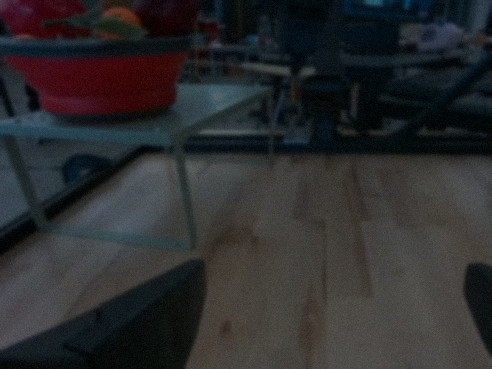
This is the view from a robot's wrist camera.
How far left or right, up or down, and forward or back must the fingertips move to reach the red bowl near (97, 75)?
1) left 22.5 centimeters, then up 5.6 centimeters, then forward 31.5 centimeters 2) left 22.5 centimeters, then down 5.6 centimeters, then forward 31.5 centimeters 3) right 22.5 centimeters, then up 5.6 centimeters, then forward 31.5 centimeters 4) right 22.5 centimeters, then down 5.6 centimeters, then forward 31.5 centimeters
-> 1)
